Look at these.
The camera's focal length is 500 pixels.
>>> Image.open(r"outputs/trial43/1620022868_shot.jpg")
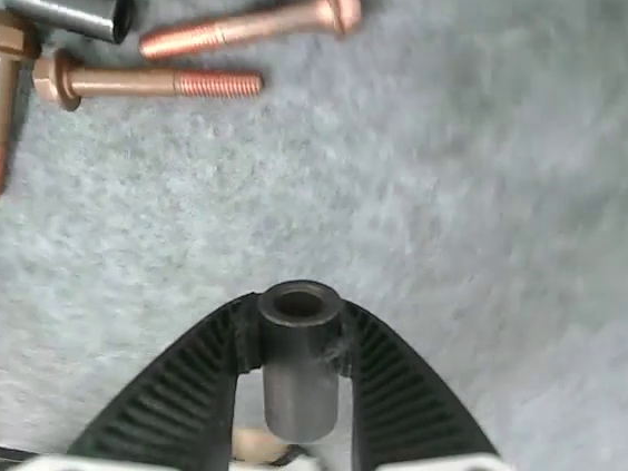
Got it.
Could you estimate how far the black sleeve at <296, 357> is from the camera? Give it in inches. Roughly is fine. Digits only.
5
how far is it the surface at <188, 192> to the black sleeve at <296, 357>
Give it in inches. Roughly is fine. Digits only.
4
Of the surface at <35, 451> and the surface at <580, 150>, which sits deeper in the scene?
surface at <35, 451>
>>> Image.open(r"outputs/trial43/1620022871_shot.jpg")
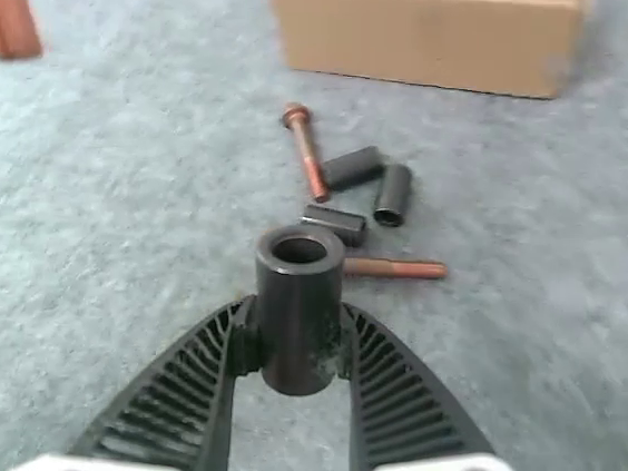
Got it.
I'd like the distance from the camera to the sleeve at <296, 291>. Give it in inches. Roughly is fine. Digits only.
4
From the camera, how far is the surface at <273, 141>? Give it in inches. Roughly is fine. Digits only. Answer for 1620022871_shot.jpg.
13
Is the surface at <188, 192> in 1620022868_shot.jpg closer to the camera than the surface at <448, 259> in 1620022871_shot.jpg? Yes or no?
yes
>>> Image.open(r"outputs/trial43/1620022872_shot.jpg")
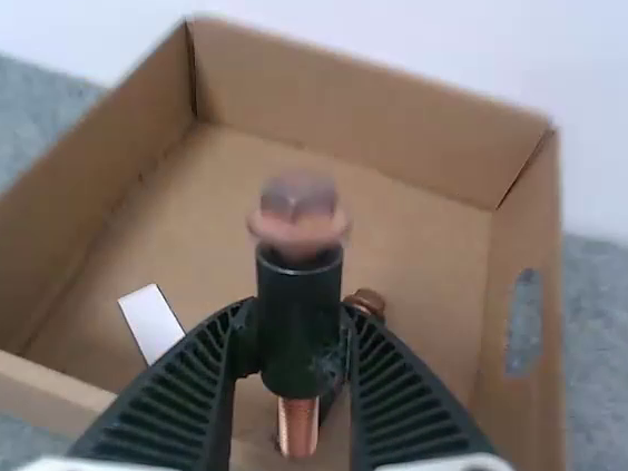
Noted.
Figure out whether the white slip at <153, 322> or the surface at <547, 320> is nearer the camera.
surface at <547, 320>
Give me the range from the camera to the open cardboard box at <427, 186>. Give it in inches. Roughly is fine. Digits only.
11
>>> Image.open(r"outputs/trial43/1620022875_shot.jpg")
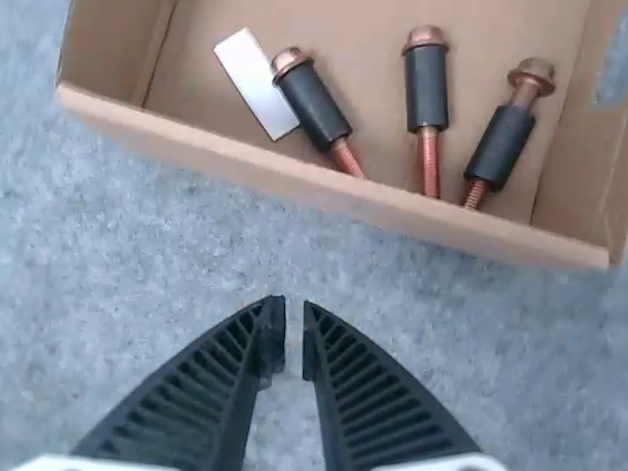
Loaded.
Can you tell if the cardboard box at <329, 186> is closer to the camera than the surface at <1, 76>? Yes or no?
yes
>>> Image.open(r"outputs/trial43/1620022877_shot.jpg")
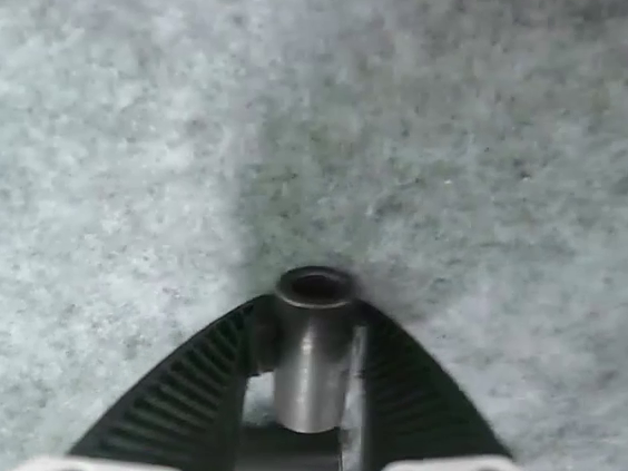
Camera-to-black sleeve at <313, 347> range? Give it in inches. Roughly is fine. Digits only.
4
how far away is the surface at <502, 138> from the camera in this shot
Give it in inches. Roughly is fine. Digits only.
4
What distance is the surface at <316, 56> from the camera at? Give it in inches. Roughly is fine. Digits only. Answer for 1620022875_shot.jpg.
9
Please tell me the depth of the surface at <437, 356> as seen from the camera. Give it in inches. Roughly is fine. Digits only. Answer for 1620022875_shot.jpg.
9
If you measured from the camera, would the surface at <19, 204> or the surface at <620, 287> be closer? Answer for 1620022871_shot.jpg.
surface at <620, 287>
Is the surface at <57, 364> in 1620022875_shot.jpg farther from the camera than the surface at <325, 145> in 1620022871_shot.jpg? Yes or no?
no
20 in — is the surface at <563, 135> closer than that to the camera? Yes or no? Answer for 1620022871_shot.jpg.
yes
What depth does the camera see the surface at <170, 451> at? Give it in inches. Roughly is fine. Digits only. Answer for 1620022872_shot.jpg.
3
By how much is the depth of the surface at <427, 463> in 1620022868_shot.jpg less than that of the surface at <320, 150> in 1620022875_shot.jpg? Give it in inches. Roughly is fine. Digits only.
6
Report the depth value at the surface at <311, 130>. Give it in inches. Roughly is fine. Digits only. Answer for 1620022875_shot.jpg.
8
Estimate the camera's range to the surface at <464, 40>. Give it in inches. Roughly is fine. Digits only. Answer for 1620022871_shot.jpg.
12
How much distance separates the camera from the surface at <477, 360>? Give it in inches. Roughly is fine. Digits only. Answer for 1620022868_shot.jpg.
9
